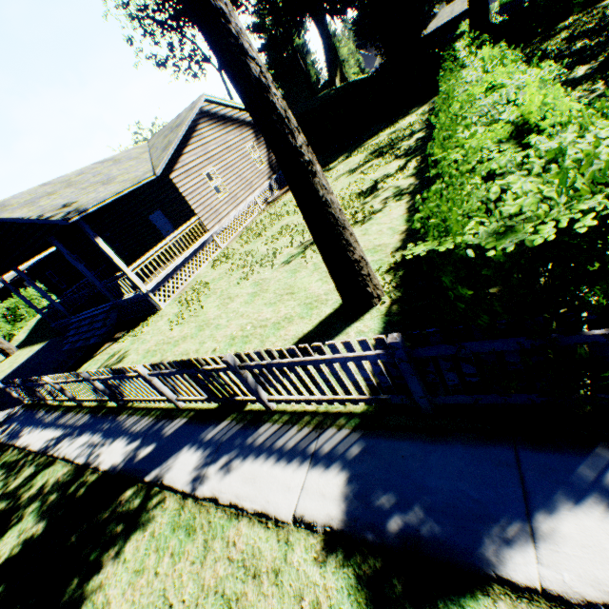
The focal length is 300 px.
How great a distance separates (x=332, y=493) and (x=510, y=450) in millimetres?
1874

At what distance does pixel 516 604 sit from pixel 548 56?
68.3 feet

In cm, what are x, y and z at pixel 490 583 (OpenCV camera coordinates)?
(141, 212, 231)

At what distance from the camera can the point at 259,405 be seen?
17.3 feet

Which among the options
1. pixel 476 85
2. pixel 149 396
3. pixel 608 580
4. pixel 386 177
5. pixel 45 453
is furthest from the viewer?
pixel 386 177

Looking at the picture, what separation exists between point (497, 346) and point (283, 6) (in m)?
57.7

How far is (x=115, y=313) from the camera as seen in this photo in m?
14.1

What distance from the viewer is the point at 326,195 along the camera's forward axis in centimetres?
491

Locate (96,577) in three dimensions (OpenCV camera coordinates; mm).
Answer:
(-2777, 3641, 4066)

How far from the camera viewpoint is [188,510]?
4.17 metres

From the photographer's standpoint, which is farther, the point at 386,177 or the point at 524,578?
the point at 386,177

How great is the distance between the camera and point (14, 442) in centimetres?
919

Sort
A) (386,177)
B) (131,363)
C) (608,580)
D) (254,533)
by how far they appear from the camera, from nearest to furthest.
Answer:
(608,580) < (254,533) < (131,363) < (386,177)

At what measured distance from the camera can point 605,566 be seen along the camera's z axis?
2113mm

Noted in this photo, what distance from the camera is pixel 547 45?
16.1 metres

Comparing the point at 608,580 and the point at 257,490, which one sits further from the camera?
the point at 257,490

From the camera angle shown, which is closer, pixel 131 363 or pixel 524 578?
pixel 524 578

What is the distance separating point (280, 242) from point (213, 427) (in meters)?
8.37

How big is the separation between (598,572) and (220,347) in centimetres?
699

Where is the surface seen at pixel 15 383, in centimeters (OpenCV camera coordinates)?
(-990, 269, 1044)

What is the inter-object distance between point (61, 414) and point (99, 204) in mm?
7199

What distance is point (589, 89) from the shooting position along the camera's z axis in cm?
891

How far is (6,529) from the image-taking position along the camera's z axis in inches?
233
